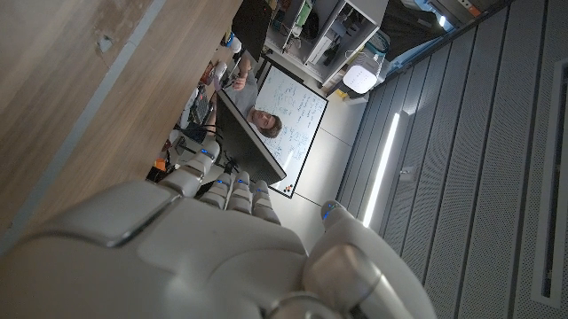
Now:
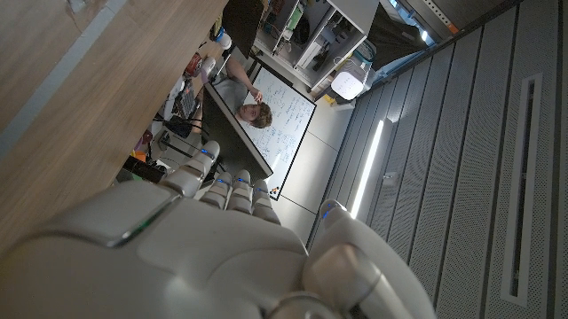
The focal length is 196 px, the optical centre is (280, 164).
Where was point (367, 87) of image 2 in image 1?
[381, 79]
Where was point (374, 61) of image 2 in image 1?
[388, 52]
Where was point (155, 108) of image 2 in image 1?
[173, 121]
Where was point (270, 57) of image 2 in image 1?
[279, 54]
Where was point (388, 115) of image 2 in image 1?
[404, 107]
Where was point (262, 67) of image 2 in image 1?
[272, 66]
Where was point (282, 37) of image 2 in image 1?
[292, 34]
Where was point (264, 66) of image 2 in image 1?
[274, 65]
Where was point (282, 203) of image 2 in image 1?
[296, 200]
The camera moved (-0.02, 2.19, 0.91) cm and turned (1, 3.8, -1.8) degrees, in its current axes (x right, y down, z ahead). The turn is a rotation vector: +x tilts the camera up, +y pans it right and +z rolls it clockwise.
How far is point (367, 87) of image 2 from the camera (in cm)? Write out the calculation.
Same point in image 1: (381, 79)
Lens distortion: small, but non-square pixels can throw off triangulation
Estimated depth ~ 236.1 cm
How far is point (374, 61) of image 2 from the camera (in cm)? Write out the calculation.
Same point in image 1: (388, 52)
Lens distortion: small, but non-square pixels can throw off triangulation
Estimated depth ~ 230.1 cm
